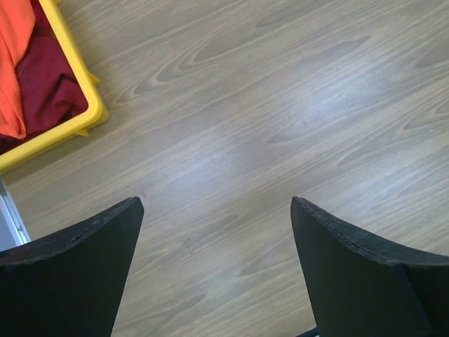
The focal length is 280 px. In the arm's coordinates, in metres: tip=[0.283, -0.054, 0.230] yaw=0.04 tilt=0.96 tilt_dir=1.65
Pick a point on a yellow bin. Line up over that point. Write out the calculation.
Yellow bin: pixel (95, 115)
Where the gripper would land: (233, 196)
Gap right in the picture ~ -0.154 m
Gap up in the picture ~ 0.095 m
Picture right, in the arm's axes = (cos(yaw), sin(yaw)) = (cos(0.04), sin(0.04)) = (0.999, 0.040)
Picture up, in the arm's axes = (-sin(yaw), cos(yaw)) = (-0.040, 0.999)
Move = gap right * picture right + gap up * picture up = -0.154 * (0.999, 0.040) + 0.095 * (-0.040, 0.999) = (-0.158, 0.089) m
Target = tip + move = (0.283, -0.054) + (-0.158, 0.089) = (0.125, 0.035) m
Length of the move = sqrt((-0.158)**2 + 0.089**2) = 0.181 m
Lined up before moving (within 0.02 m)? 0.181 >= 0.02, so no
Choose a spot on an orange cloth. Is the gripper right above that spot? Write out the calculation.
Orange cloth: pixel (17, 19)
Where the gripper would land: (233, 196)
Gap right in the picture ~ -0.249 m
Gap up in the picture ~ 0.211 m
Picture right, in the arm's axes = (cos(yaw), sin(yaw)) = (cos(0.04), sin(0.04)) = (0.999, 0.040)
Picture up, in the arm's axes = (-sin(yaw), cos(yaw)) = (-0.040, 0.999)
Move = gap right * picture right + gap up * picture up = -0.249 * (0.999, 0.040) + 0.211 * (-0.040, 0.999) = (-0.257, 0.201) m
Target = tip + move = (0.283, -0.054) + (-0.257, 0.201) = (0.026, 0.147) m
Length of the move = sqrt((-0.257)**2 + 0.201**2) = 0.326 m
Lined up (within 0.02 m)? 0.326 >= 0.02, so no
